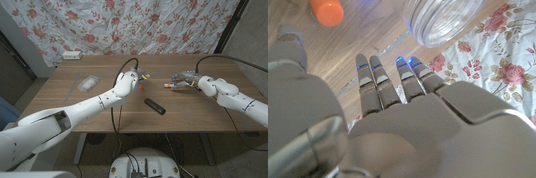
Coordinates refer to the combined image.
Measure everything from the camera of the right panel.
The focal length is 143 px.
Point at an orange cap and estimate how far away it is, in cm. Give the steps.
Pixel: (326, 5)
Opposite edges: (313, 12), (339, 0)
Size in the image = sqrt((339 - 313)^2 + (12 - 0)^2) = 29 px
Physical size ≈ 2.5 cm
Depth = focal length * physical size / size in the image = 143 * 2.5 / 29 = 12.3 cm
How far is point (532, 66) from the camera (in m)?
0.369
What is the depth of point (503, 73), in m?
0.398
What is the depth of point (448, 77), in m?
0.475
